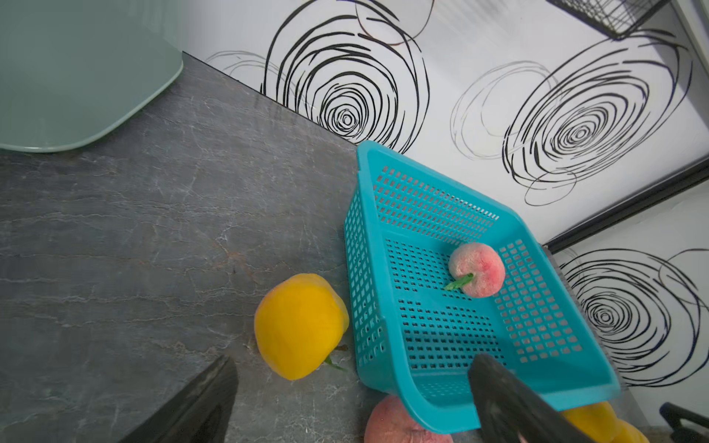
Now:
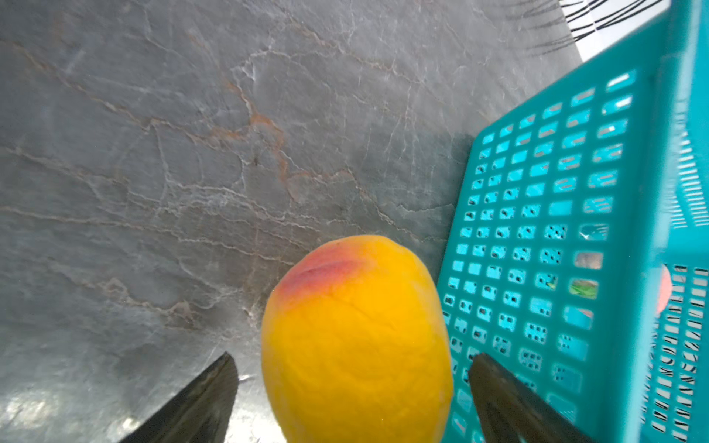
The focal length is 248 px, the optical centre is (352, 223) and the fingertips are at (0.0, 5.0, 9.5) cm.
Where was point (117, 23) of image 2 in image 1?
[169, 239]
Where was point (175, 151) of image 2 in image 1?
[197, 278]
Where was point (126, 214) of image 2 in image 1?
[180, 310]
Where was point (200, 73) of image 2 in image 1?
[203, 245]
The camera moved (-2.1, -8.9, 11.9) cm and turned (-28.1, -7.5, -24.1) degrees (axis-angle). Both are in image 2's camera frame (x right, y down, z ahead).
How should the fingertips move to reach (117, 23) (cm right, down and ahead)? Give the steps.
Same point in image 1: (169, 239)
Lens distortion: small
Without the rotation = (169, 239) rotated by (28.1, 7.5, 24.1) degrees = (225, 38)
Disparity in x = 225 - 117 = 108 px
Pixels from centre = 225 - 352 = -127 px
Depth = (focal length * move right - pixels from centre * move ahead) / disparity = (248 * (-2.1) - (-127) * 11.9) / 108 = (-520.8 - (-1511.3)) / 108 = 990.5 / 108 = 9.2 cm
Right of the camera ~ -8.7 cm
Down from the camera ~ -7.0 cm
From the fingertips = (right, down, depth) - fingertips = (-8.7, -7.0, 9.2) - (0.0, 5.0, 9.5) = (-8.7, -12.0, -0.3) cm
Would the fingertips close on that exact spot? no
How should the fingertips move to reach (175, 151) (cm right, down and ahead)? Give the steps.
Same point in image 1: (197, 278)
Lens distortion: small
Without the rotation = (197, 278) rotated by (28.1, 7.5, 24.1) degrees = (246, 95)
Disparity in x = 246 - 175 = 71 px
Pixels from centre = 246 - 352 = -106 px
Depth = (focal length * move right - pixels from centre * move ahead) / disparity = (248 * (-2.1) - (-106) * 11.9) / 71 = (-520.8 - (-1261.4)) / 71 = 740.6 / 71 = 10.4 cm
Right of the camera = (x - centre x) * depth / focal length = (175 - 352) * 10.4 / 248 = -7.4 cm
Down from the camera = (y - centre y) * depth / focal length = (151 - 223) * 10.4 / 248 = -3.0 cm
From the fingertips = (right, down, depth) - fingertips = (-7.4, -3.0, 10.4) - (0.0, 5.0, 9.5) = (-7.4, -8.0, 0.9) cm
Would the fingertips close on that exact spot? no
